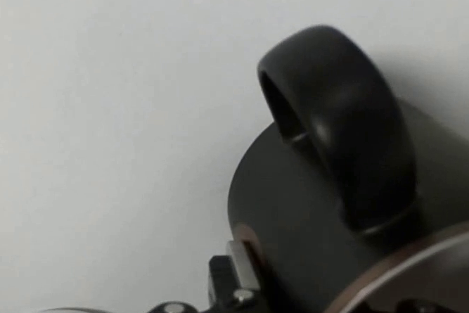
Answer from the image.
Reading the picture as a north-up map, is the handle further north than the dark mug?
yes
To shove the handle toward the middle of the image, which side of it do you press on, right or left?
right
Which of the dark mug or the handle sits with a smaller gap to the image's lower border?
the dark mug
